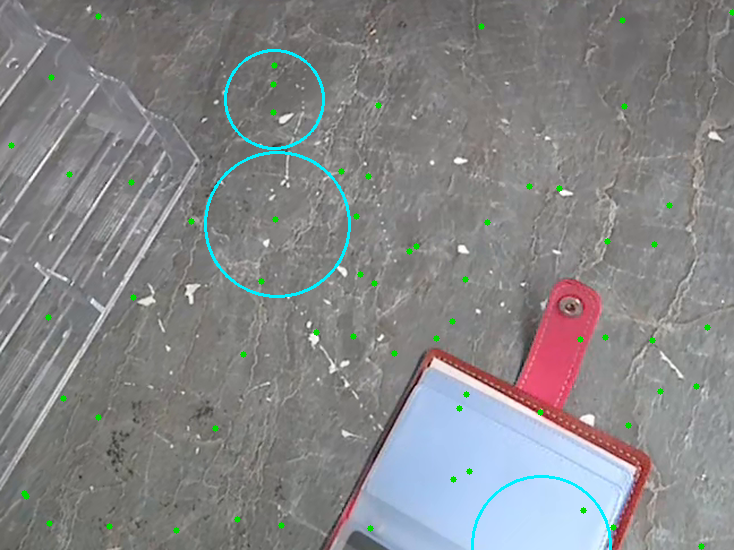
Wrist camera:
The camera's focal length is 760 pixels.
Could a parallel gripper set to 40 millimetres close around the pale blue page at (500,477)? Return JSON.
{"value": false}
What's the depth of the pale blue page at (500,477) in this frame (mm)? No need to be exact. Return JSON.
{"value_mm": 320}
